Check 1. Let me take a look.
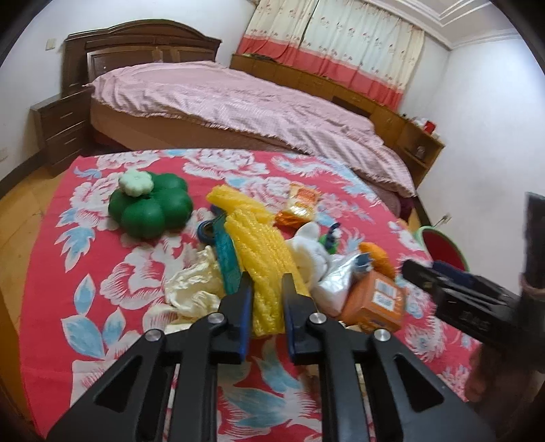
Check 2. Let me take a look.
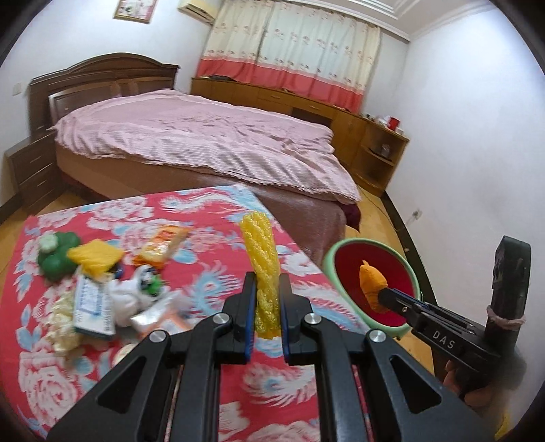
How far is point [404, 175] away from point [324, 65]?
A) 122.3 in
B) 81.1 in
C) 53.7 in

B)

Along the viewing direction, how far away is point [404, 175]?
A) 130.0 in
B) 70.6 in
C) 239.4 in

B)

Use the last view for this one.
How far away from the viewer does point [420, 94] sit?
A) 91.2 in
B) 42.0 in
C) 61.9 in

C)

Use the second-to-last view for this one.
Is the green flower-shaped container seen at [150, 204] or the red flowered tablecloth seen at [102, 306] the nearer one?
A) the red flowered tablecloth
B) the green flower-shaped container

A)

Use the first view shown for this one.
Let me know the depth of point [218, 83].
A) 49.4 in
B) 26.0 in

A)

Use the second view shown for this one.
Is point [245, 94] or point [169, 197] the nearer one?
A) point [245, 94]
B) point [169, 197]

B)

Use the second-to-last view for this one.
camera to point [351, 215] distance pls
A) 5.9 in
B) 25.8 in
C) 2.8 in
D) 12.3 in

D)

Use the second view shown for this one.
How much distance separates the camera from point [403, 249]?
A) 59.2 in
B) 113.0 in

A)

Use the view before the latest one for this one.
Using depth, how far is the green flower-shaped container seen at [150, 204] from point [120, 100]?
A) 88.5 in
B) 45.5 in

B)

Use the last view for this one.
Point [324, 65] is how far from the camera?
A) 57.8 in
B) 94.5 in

B)

